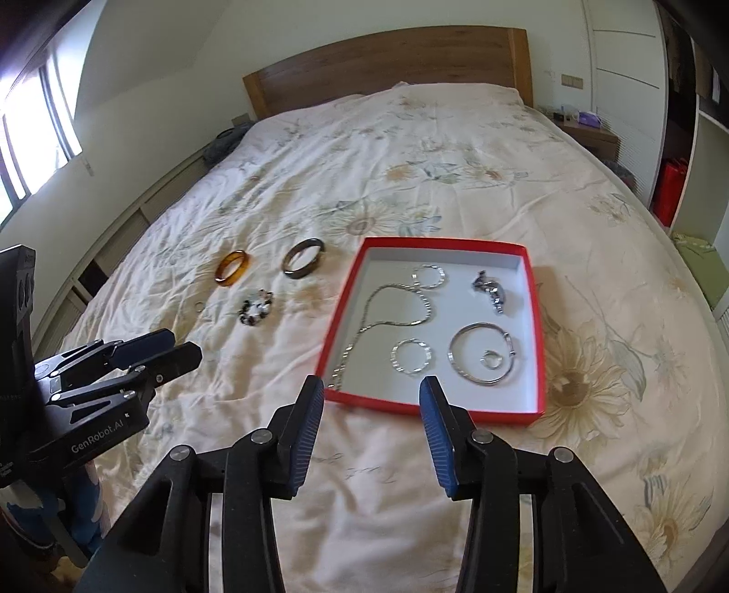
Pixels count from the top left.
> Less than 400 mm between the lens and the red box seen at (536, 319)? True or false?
True.
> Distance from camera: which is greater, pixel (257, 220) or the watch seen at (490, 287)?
Pixel (257, 220).
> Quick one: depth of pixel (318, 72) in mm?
Maybe 1298 mm.
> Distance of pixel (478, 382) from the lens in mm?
The camera is 252 mm from pixel (478, 382).
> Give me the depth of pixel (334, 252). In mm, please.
419 mm from the camera.
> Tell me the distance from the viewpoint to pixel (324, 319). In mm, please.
349 mm or so.
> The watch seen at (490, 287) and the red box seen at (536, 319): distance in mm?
Around 79 mm, point to point.
